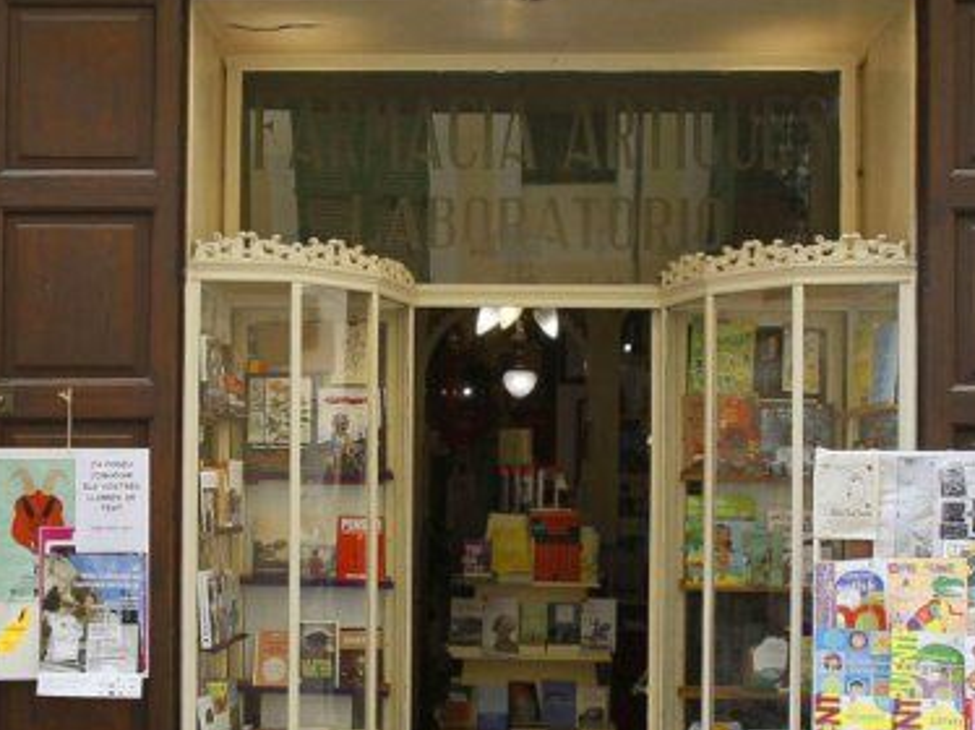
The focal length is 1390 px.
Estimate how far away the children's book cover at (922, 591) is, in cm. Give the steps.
Endpoints: (885, 596), (968, 596)
Real size ≈ 27.7 cm
Size in pixels = 968 − 885 = 83 px
Distance from the camera = focal length × real size ÷ size in pixels = 1390 × 27.7 ÷ 83 = 463.9 cm
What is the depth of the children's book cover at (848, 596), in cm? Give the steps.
Endpoints: (817, 595), (886, 595)
Real size ≈ 23.5 cm
Size in pixels = 886 − 817 = 69 px
Distance from the camera = focal length × real size ÷ size in pixels = 1390 × 23.5 ÷ 69 = 473.4 cm
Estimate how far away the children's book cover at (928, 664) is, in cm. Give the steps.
Endpoints: (892, 668), (965, 668)
Real size ≈ 24.2 cm
Size in pixels = 965 − 892 = 73 px
Distance from the camera = focal length × real size ÷ size in pixels = 1390 × 24.2 ÷ 73 = 460.8 cm
